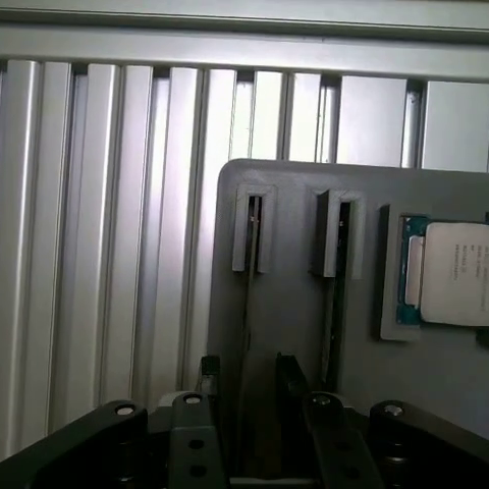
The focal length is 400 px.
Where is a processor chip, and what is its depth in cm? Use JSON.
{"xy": [462, 273], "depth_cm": 16.3}
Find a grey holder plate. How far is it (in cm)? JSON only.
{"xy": [299, 195], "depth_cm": 18.0}
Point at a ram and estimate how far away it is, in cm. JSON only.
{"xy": [247, 295], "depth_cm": 18.0}
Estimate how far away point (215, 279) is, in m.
0.184
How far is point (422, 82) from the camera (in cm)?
18.7
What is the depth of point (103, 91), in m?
0.194
